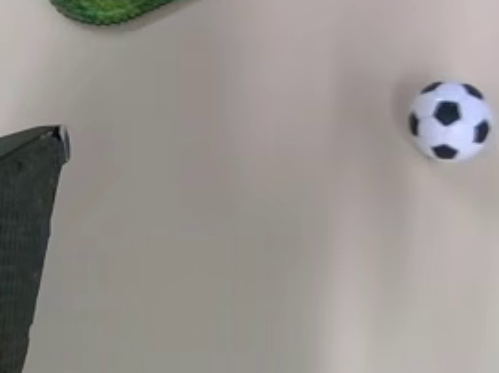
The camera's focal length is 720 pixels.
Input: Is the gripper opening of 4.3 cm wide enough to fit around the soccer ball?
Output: yes
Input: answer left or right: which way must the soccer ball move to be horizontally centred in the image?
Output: left
